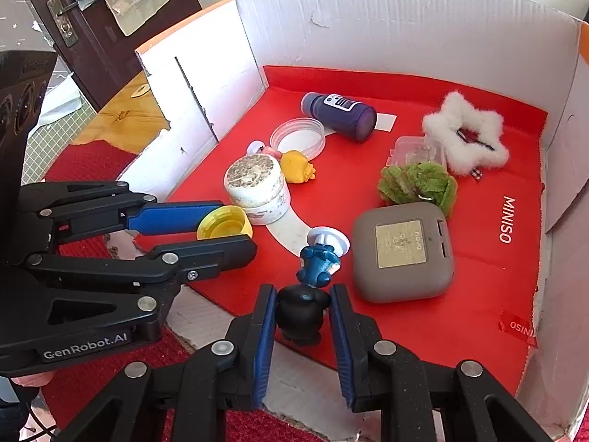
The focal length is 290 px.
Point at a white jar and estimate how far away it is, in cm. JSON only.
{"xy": [255, 183], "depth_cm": 15.6}
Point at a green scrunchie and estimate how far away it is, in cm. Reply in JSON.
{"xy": [402, 183], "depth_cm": 14.2}
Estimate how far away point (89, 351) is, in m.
0.068
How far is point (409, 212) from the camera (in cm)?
13.4
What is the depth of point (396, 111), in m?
0.212
